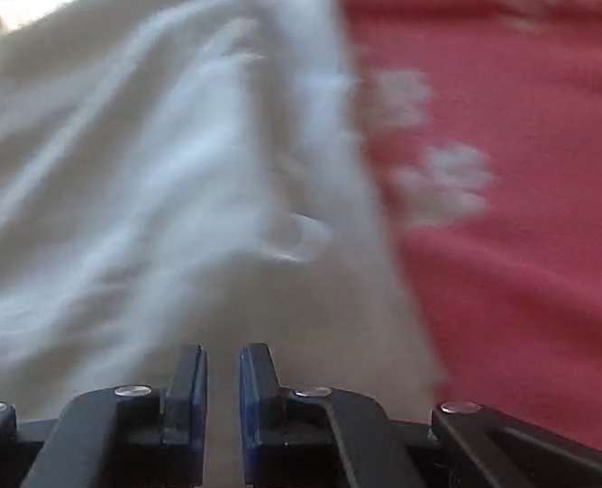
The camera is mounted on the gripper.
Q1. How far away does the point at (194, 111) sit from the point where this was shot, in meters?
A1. 0.268 meters.

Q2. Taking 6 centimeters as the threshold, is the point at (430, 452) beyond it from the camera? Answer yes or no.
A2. yes

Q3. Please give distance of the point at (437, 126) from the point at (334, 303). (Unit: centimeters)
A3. Straight line: 9.5 centimeters.

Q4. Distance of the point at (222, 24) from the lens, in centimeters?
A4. Approximately 30.0 centimeters.

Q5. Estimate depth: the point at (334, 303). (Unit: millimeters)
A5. It's about 197 millimeters away.

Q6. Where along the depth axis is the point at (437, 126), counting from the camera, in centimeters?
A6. 25.5 centimeters or so.

